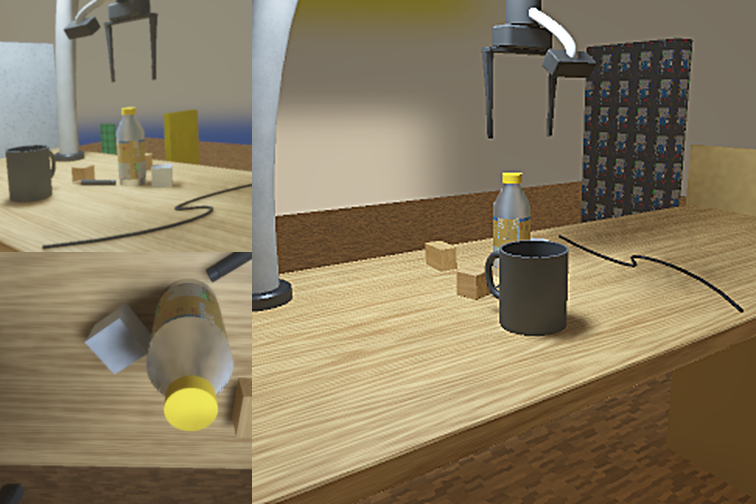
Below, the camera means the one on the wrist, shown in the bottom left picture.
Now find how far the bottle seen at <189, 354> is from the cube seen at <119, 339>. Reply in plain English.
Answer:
Approximately 0.114 m.
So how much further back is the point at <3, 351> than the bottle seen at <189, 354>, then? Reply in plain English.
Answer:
The point at <3, 351> sits 0.176 m further back.
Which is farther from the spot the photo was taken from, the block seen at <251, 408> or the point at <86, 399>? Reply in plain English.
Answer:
The more distant is the point at <86, 399>.
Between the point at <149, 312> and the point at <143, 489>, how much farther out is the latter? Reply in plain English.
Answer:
Close to 1.232 m.
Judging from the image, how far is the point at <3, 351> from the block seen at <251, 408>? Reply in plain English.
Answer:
Somewhere around 0.263 m.
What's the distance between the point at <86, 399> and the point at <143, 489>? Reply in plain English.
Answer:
Around 1.281 m, point to point.
